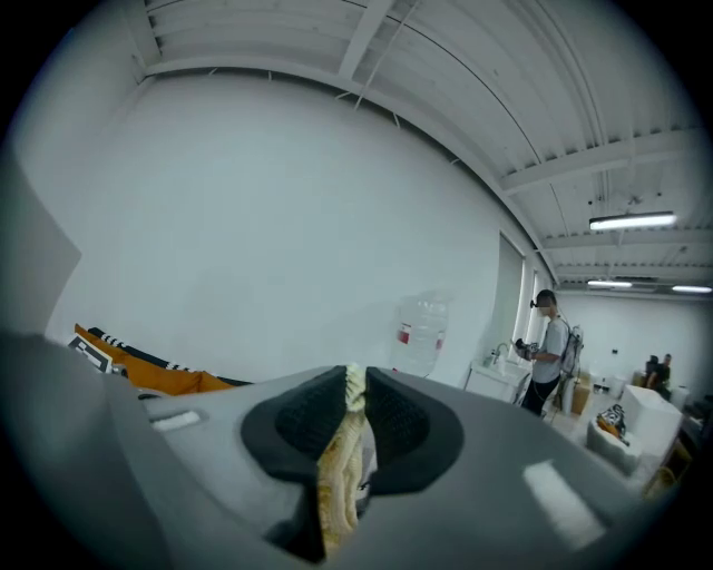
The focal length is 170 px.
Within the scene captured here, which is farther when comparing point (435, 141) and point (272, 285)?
point (435, 141)

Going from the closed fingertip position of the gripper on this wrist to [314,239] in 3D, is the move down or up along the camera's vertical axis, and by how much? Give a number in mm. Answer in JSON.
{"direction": "up", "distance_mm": 308}

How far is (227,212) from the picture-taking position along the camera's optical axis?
0.72 metres

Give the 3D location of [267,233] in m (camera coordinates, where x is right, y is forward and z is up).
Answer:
(-0.466, 0.807, 0.278)

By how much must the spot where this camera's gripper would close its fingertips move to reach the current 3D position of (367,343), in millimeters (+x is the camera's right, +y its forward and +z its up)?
(75, 921, -310)

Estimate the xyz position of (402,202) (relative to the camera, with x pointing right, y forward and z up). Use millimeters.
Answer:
(331, 1108, 600)

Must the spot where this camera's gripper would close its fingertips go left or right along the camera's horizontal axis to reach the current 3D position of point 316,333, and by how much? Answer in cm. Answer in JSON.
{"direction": "left", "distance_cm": 21.5}

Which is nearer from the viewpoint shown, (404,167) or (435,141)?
(404,167)

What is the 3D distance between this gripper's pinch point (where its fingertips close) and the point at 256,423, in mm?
68

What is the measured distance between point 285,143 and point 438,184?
1230mm

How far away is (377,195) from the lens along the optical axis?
1.03m

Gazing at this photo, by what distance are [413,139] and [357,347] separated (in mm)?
1752

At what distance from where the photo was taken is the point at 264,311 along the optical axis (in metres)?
0.81

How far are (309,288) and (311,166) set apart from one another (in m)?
0.74

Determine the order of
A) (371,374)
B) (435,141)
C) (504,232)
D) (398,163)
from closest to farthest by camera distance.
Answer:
(371,374) → (398,163) → (435,141) → (504,232)

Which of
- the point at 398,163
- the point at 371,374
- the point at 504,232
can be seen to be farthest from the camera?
the point at 504,232

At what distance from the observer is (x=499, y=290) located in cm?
189.4

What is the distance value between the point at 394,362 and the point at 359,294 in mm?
450

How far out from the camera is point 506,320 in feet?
6.73

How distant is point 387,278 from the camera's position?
3.505 feet

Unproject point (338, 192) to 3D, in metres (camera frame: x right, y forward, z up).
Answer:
(-0.110, 0.938, 0.569)

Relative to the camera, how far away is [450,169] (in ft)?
4.35

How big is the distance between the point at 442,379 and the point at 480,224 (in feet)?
5.24

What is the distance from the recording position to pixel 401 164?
110.6 cm

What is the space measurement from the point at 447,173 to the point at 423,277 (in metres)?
1.08

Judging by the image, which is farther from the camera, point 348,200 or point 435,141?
point 435,141

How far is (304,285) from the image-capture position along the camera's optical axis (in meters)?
0.89
